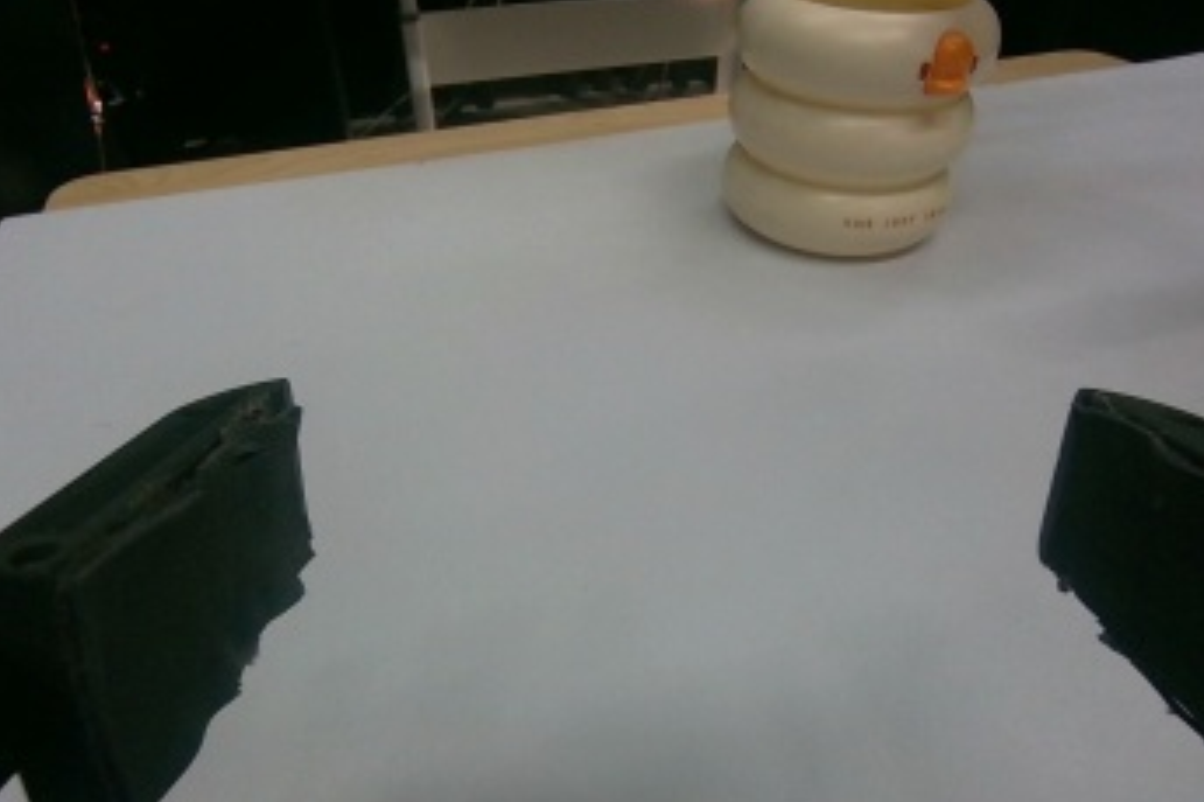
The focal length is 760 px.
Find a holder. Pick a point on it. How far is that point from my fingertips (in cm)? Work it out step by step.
Where the fingertips would meet: at (666, 436), depth ≈ 11.4 cm
Holder: at (848, 131), depth ≈ 29.4 cm
Forward = object depth − fingertip depth = 29.4 − 11.4 = 18.0 cm
Right of the fingertips ≈ 8.6 cm
Down from the fingertips ≈ -10.6 cm
Straight-line distance = √(forward² + right² + down²) = √(18.0² + 8.6² + (-10.6)²) = 22.6 cm
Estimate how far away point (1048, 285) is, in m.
0.318
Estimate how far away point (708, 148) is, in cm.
42.9
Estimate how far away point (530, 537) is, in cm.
21.3
